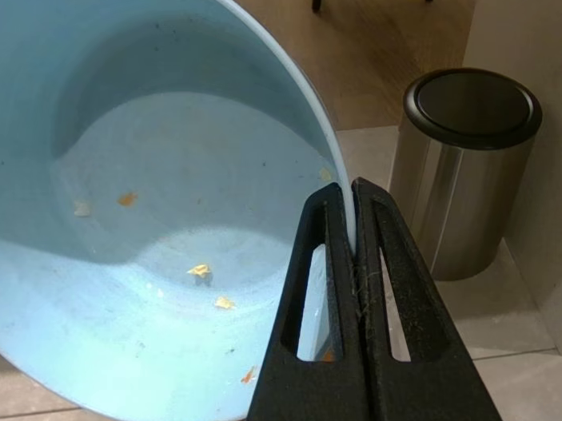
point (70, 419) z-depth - 79 centimeters.
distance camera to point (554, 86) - 75 centimeters.
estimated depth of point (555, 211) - 77 centimeters.
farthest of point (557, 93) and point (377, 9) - Point (377, 9).
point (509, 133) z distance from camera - 72 centimeters.
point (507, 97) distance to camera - 77 centimeters.
